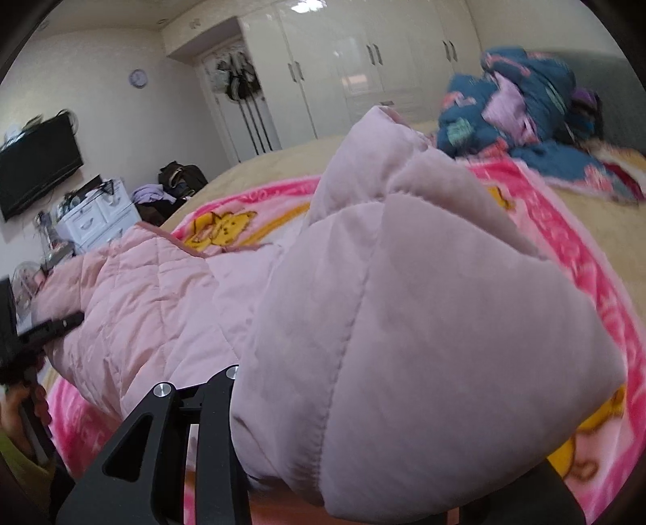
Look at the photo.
Check which of pixel (414, 249) and pixel (250, 73) is farther from the camera.
Answer: Pixel (250, 73).
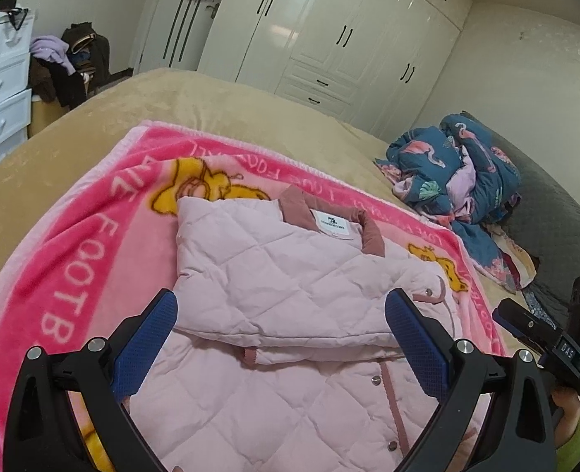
Check which of pixel (410, 151) and pixel (400, 97) is farther from the camera.
Answer: Pixel (400, 97).
